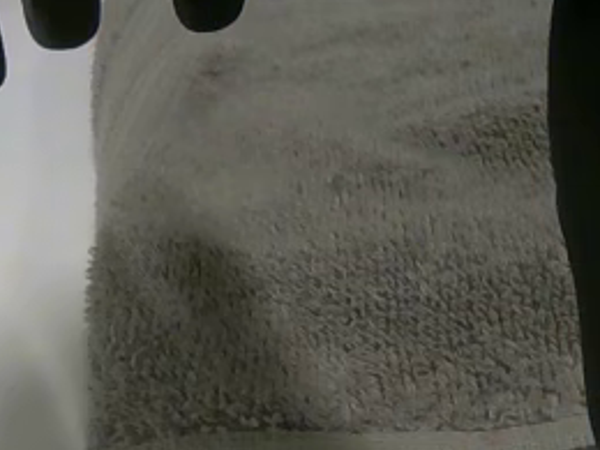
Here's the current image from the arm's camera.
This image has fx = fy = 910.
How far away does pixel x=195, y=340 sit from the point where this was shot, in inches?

Depth: 8.6 inches.

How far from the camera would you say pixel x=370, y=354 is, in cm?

That's 20.6 centimetres.

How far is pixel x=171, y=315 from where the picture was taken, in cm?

I'd estimate 22.7 centimetres.

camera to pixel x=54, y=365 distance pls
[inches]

Roughly 9.1 inches.

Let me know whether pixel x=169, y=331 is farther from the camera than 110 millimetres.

yes

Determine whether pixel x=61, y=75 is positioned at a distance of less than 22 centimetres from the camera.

no

